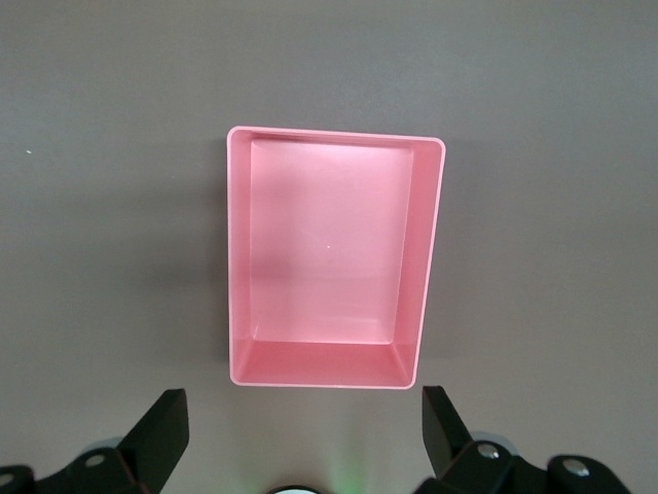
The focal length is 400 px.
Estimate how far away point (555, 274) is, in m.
0.594
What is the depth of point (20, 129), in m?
0.508
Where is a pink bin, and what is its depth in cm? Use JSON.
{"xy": [332, 210], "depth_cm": 55.5}
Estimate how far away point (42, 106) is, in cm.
50.2
